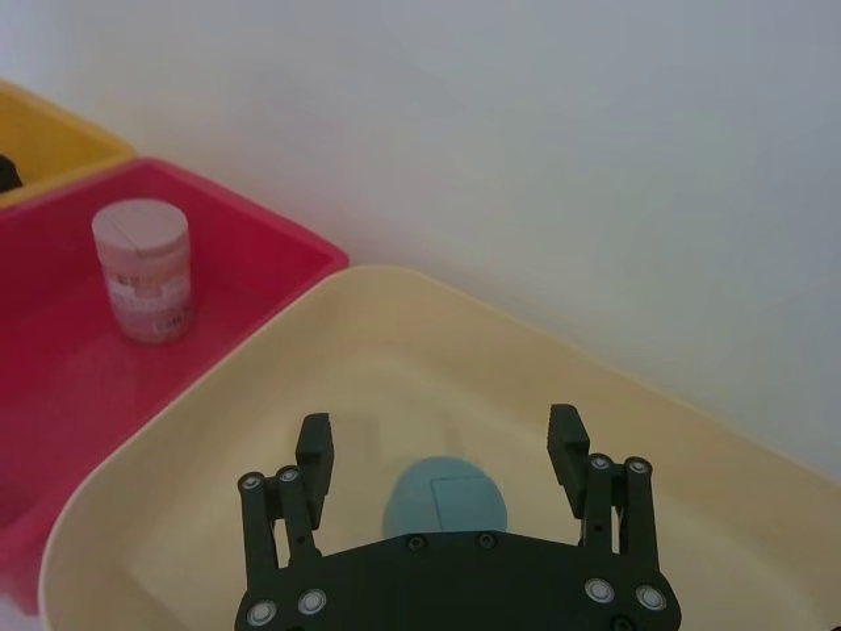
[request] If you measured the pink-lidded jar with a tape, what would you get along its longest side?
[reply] I'd guess 9.1 centimetres.
